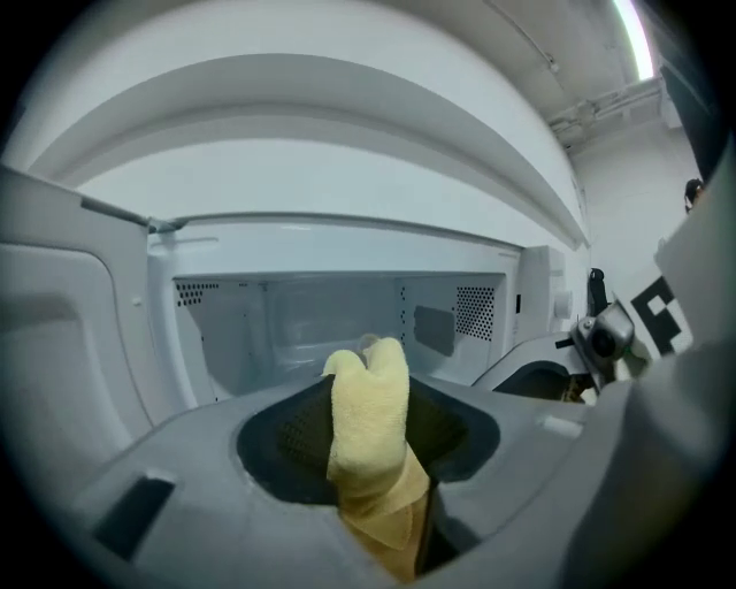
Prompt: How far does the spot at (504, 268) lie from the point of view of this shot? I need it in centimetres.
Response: approximately 15.6 centimetres

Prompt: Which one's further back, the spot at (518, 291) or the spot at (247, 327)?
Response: the spot at (247, 327)

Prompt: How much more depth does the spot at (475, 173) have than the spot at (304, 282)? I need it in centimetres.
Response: approximately 22.0 centimetres

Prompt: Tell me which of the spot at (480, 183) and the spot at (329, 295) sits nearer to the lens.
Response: the spot at (329, 295)

